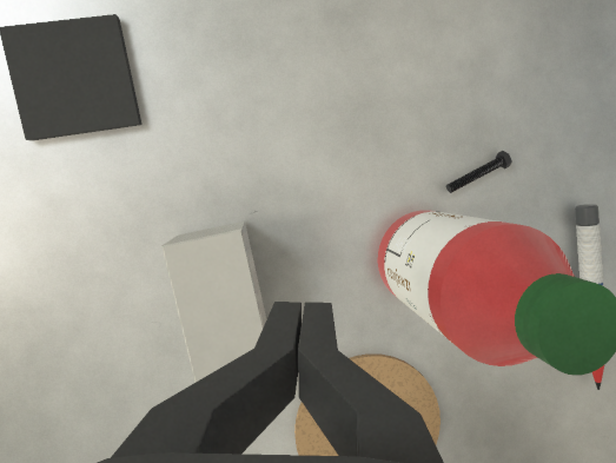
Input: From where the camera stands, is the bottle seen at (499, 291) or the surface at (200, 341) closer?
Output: bottle seen at (499, 291)
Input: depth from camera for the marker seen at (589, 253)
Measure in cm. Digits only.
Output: 27.1
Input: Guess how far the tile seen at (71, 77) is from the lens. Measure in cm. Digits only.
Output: 23.4
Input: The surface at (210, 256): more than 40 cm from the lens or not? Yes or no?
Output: No
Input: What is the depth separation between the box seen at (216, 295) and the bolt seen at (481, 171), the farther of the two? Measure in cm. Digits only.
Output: 4.8
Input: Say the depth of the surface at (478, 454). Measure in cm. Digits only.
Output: 29.0
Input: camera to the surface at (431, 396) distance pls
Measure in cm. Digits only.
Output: 27.7
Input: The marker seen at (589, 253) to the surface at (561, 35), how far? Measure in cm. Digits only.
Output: 13.6
